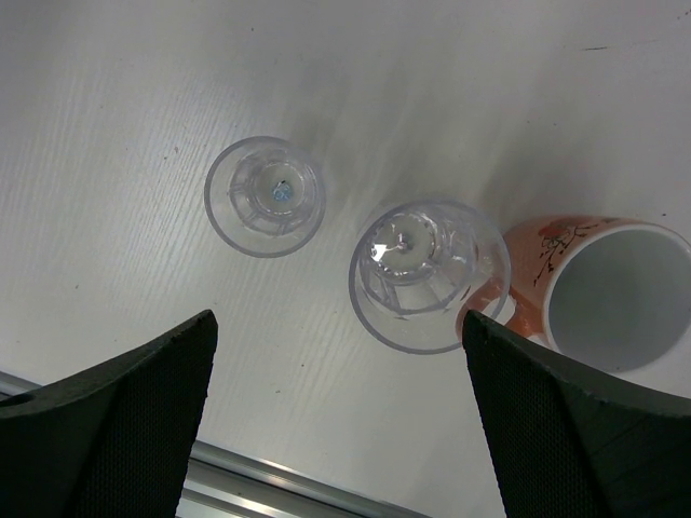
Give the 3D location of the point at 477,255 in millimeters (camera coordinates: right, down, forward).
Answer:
(96, -4, 303)

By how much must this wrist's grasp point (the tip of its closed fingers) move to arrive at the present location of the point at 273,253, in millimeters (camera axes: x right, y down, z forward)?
(-47, -26, 149)

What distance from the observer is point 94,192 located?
0.285 metres

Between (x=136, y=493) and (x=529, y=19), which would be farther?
(x=529, y=19)

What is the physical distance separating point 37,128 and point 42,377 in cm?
18.4

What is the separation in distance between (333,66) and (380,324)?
0.181 meters

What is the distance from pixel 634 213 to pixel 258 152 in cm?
26.8

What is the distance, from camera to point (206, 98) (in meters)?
0.272

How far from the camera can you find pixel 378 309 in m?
0.312

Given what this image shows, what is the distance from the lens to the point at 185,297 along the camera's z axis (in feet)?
1.003

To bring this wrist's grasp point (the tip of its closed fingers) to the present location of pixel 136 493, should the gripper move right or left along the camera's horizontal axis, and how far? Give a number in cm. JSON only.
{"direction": "left", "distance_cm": 4.3}

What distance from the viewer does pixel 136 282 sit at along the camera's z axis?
0.302 metres

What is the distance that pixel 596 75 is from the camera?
10.81 inches

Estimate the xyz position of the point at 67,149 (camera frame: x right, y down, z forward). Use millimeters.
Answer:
(-184, -74, 278)

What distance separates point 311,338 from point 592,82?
261 mm

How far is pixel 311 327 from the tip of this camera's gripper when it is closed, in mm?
169

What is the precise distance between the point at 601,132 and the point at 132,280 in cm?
34.3

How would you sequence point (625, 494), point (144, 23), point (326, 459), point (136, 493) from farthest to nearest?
point (326, 459) → point (144, 23) → point (136, 493) → point (625, 494)

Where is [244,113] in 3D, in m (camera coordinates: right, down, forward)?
(-0.065, -0.096, 0.275)

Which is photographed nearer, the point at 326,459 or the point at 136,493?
the point at 136,493

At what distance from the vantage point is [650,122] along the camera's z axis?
28.3 cm

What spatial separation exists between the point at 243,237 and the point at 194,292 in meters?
0.055

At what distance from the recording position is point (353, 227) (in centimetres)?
29.6

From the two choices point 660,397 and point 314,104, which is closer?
point 660,397

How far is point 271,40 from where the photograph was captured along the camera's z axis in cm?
26.5

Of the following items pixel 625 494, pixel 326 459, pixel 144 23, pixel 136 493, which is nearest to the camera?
pixel 625 494

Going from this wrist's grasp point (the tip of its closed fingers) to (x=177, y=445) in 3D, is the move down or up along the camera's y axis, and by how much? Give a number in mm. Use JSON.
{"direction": "down", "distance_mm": 29}
